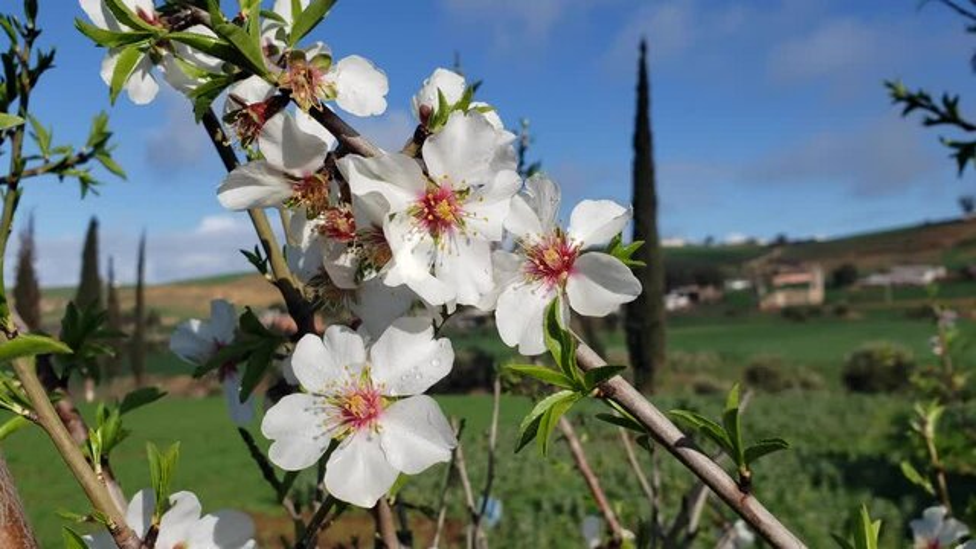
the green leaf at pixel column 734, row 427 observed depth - 27 centimetres.
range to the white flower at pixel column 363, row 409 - 27 centimetres.
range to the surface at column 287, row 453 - 27 centimetres.
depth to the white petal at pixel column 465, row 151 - 27 centimetres.
